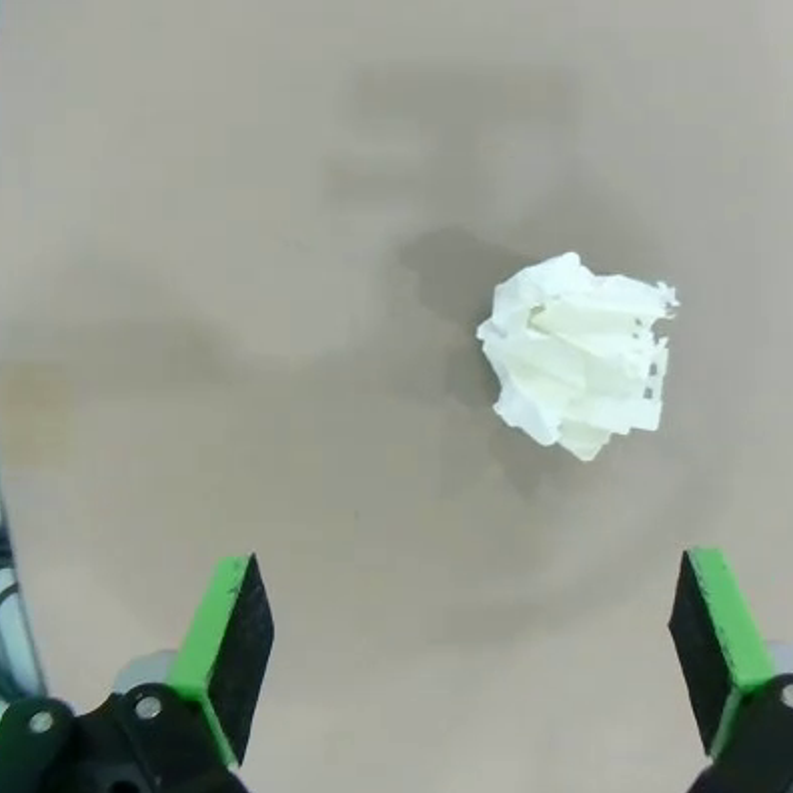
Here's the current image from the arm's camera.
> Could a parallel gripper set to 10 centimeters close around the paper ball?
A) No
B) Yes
B
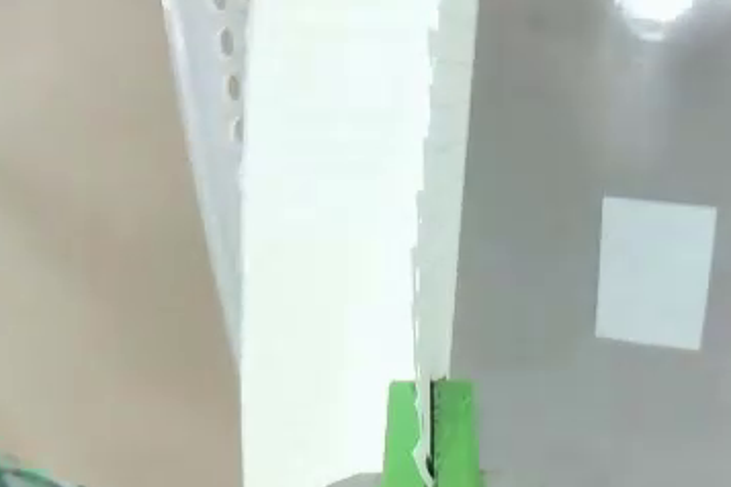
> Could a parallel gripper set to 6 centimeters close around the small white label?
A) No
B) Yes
B
